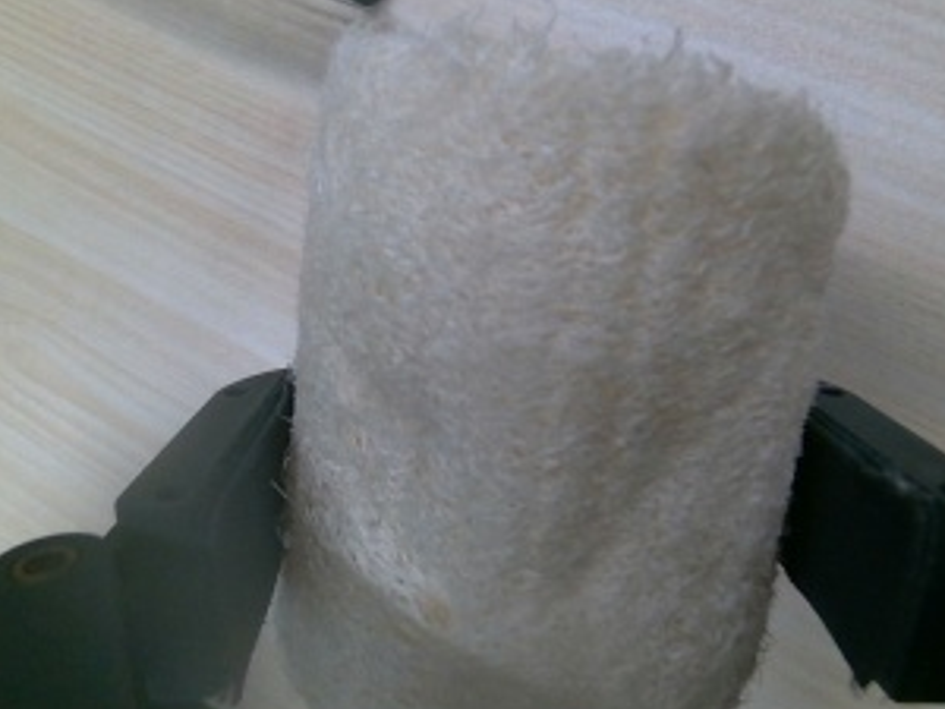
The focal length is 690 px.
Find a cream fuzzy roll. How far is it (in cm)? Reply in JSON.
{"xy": [559, 408], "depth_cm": 6.4}
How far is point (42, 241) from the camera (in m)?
0.18
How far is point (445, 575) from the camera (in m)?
0.07
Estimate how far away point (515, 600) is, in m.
0.07
